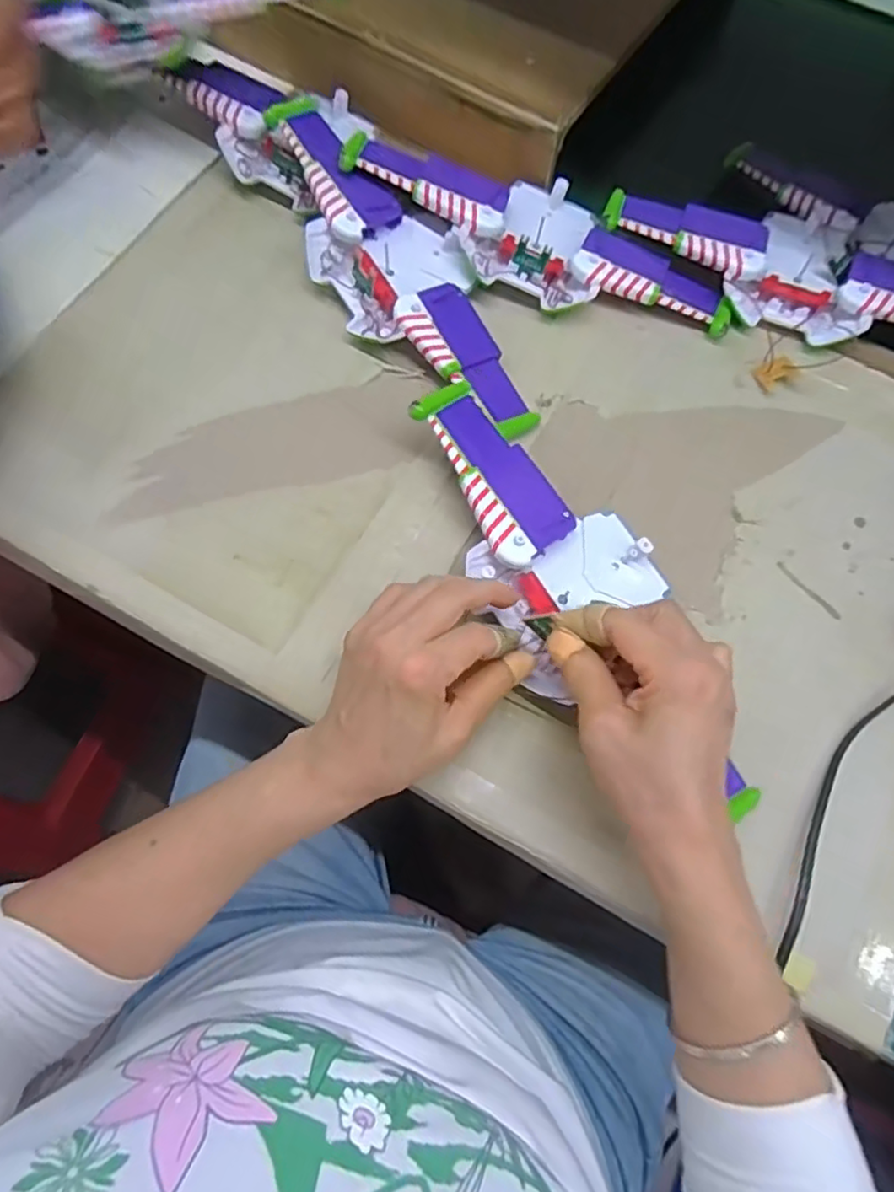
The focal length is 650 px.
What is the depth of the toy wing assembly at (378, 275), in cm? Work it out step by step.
Endpoints: (268, 109), (532, 431)
Actual size ≈ 29.0 cm
Apparent size = √((532 - 268)² + (431 - 109)²) = 416 px
Distance = focal length × actual size / apparent size = 650 × 29.0 / 416 = 45.3 cm
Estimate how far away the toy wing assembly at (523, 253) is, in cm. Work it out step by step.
Endpoints: (341, 152), (728, 326)
Actual size ≈ 30.7 cm
Apparent size = √((728 - 341)² + (326 - 152)²) = 424 px
Distance = focal length × actual size / apparent size = 650 × 30.7 / 424 = 47.1 cm
